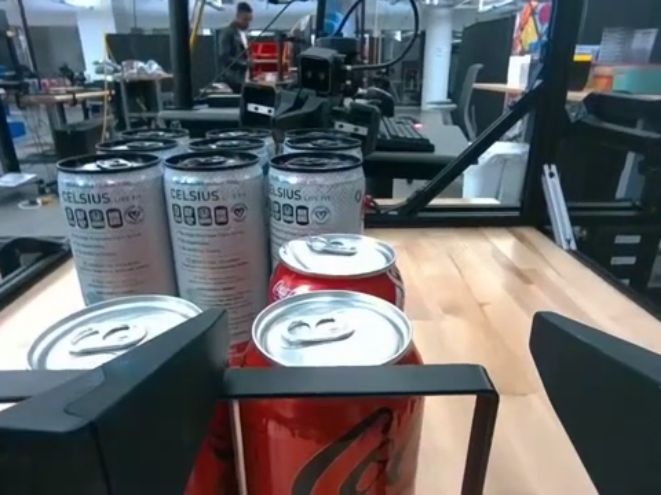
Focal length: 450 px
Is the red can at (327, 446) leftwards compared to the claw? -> yes
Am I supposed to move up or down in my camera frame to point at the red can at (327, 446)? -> down
